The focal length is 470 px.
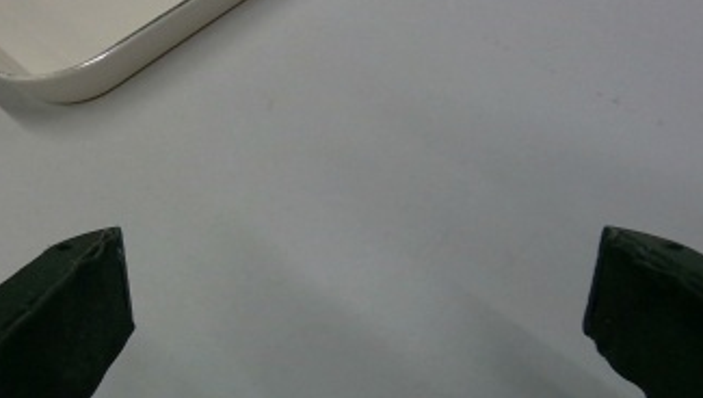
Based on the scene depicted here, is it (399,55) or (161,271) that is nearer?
(161,271)

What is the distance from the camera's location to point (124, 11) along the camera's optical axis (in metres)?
0.20

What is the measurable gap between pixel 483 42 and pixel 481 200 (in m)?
0.07

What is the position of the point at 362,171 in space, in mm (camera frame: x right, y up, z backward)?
(3, 8, -148)

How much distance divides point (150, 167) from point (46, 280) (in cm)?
9.0

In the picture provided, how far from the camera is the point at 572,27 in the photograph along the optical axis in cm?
18.5

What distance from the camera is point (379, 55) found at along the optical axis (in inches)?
7.02

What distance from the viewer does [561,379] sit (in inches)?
4.41

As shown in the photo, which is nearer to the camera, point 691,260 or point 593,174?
point 691,260

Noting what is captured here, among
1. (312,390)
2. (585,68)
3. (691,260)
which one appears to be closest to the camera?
(691,260)

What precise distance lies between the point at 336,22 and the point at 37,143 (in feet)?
0.40

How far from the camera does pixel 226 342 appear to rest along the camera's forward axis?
0.382 feet

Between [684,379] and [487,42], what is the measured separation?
0.14 m

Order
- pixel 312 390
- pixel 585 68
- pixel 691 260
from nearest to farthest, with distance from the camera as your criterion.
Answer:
pixel 691 260
pixel 312 390
pixel 585 68

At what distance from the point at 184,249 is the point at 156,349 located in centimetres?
2.9

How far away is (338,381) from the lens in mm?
111

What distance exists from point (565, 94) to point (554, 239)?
5.9 centimetres

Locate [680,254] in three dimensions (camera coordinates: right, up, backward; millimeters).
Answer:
(50, -9, -76)

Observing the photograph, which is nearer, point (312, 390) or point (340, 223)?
point (312, 390)

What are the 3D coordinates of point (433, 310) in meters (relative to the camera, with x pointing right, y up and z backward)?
(0.021, -0.029, -0.122)

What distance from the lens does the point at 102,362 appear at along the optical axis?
7.4 centimetres

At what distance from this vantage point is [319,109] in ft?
0.54

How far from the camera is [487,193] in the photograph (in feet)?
0.47
